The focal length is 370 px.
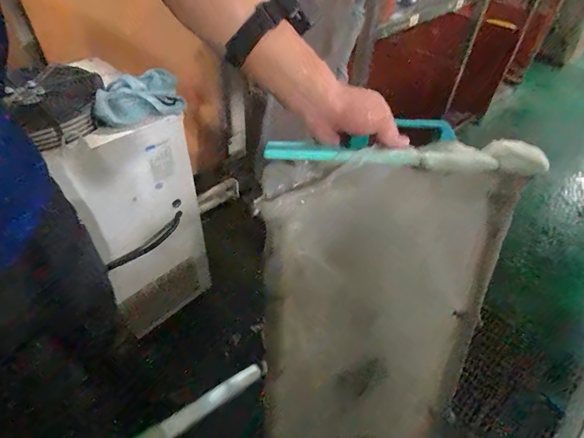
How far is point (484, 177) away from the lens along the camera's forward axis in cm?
47.8

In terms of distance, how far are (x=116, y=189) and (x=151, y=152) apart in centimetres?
10.7

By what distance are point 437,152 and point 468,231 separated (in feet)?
0.629

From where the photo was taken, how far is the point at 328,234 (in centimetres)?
75.6

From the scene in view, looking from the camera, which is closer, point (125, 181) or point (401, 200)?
point (401, 200)

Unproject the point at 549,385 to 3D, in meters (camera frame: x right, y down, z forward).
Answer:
(0.430, 0.279, 0.614)

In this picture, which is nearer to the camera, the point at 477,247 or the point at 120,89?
the point at 477,247

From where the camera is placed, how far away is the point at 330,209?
0.736m

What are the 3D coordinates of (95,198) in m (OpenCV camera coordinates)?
(-0.400, -0.042, 0.747)

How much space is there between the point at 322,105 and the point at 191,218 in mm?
664

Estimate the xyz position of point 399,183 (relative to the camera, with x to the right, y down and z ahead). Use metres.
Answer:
(0.149, -0.049, 0.511)

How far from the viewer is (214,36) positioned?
15.69 inches

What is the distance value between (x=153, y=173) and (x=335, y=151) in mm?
530

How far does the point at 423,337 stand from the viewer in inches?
27.32

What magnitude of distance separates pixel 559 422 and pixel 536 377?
0.225 ft

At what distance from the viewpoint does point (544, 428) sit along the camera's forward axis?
595 mm

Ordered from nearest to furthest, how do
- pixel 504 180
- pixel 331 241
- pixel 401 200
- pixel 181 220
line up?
pixel 504 180 → pixel 401 200 → pixel 331 241 → pixel 181 220

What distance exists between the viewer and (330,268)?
0.768m

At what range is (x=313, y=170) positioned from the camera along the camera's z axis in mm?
461

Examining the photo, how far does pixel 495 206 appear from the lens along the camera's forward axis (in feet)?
1.688

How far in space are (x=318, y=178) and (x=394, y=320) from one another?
0.399 m

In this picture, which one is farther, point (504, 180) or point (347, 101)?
point (504, 180)

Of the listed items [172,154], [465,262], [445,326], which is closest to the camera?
[465,262]
